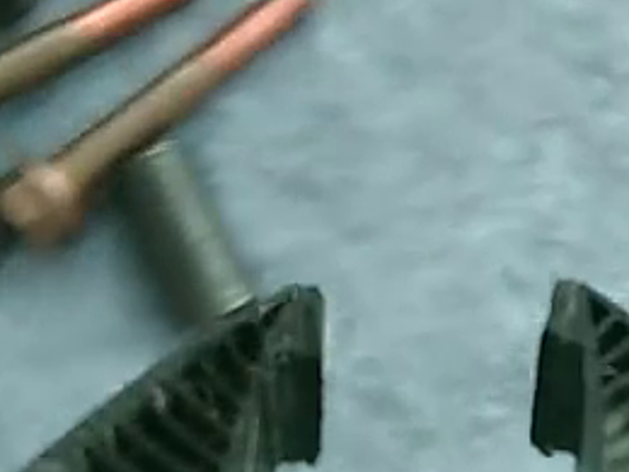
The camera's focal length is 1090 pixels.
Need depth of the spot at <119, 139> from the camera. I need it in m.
0.213 m

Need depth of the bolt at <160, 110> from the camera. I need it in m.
0.216 m

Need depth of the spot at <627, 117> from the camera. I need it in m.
0.227 m

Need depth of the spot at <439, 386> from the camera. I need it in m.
0.219 m

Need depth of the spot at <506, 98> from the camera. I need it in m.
0.226 m

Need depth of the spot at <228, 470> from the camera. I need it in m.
0.101 m

